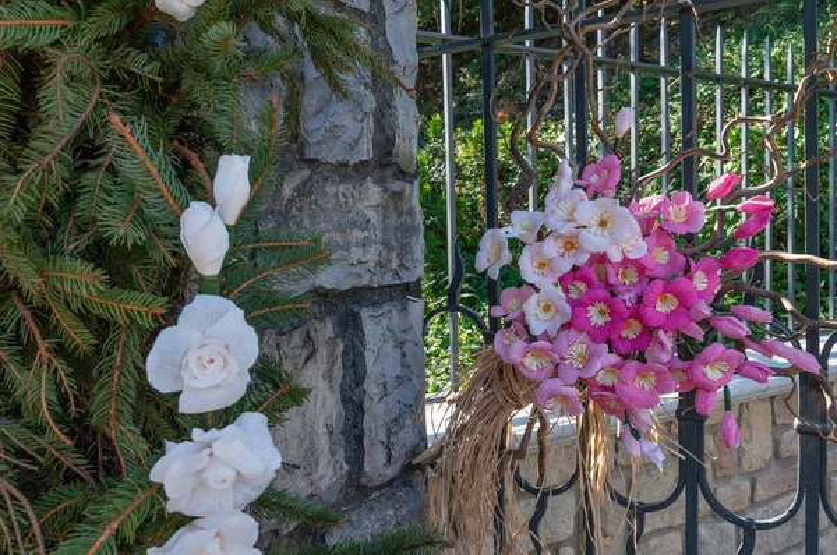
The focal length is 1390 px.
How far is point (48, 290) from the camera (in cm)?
177.2
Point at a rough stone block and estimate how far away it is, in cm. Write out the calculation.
Position in the image: (313, 416)
Edge pixels: (308, 321), (317, 498)
Span in pixels = sqrt((317 - 308)^2 + (498 - 321)^2) = 177 px
Actual span ≈ 29.9 cm
Depth = focal length * actual span / span in pixels = 1390 * 29.9 / 177 = 234.8 cm
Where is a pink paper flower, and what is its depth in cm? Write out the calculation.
Position in the image: (714, 367)
Edge pixels: (692, 381), (737, 352)
Span in pixels = sqrt((737 - 692)^2 + (381 - 352)^2) = 54 px
Actual span ≈ 8.9 cm
Depth = focal length * actual span / span in pixels = 1390 * 8.9 / 54 = 229.1 cm
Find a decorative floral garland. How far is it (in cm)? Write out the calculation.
Position in the image: (627, 301)
Edge pixels: (493, 229), (819, 371)
Span in pixels = sqrt((819 - 493)^2 + (371 - 229)^2) = 356 px
Actual span ≈ 59.9 cm
Depth = focal length * actual span / span in pixels = 1390 * 59.9 / 356 = 233.9 cm
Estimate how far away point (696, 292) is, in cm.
231.2
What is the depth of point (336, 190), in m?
2.355
